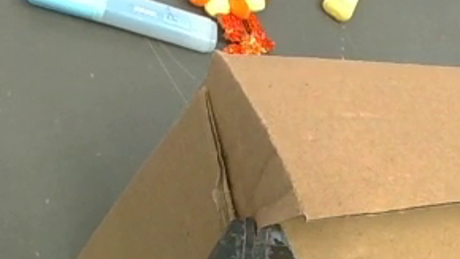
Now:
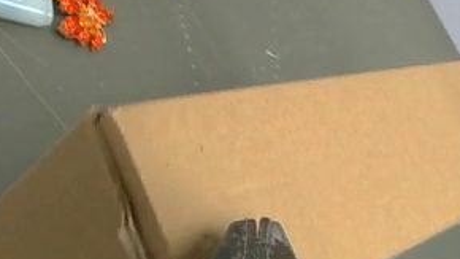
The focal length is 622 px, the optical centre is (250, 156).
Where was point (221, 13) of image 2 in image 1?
[383, 47]
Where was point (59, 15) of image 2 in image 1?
[222, 42]
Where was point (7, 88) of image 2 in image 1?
[167, 106]
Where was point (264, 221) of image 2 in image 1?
moved
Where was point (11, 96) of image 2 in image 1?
[170, 114]
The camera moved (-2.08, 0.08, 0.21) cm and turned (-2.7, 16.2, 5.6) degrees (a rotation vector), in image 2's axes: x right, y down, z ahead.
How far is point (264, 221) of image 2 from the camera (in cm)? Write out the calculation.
Match in image 1: it moved, so can't triangulate
Depth ≈ 14.4 cm
